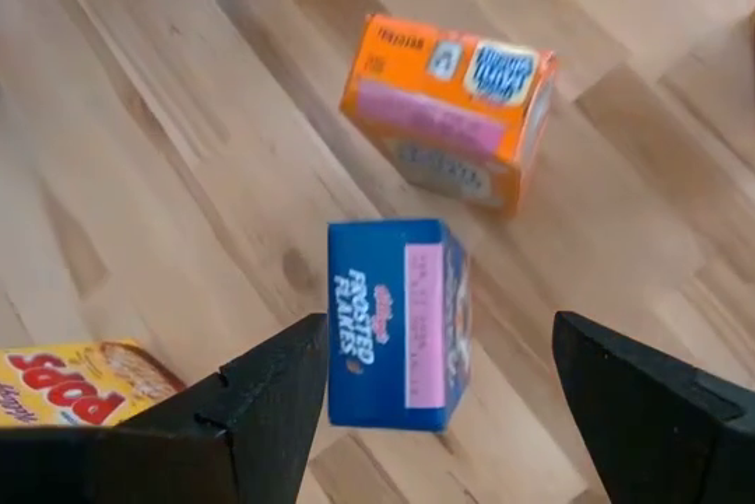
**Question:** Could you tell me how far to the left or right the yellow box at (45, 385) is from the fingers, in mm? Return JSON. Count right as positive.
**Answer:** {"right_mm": -195}

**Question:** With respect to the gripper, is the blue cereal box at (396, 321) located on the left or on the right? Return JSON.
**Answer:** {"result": "left"}

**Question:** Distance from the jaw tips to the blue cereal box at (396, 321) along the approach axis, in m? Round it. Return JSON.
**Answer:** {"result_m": 0.04}

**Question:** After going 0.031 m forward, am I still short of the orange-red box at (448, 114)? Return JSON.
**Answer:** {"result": true}

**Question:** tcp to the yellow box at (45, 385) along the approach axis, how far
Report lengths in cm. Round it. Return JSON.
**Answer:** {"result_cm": 10}

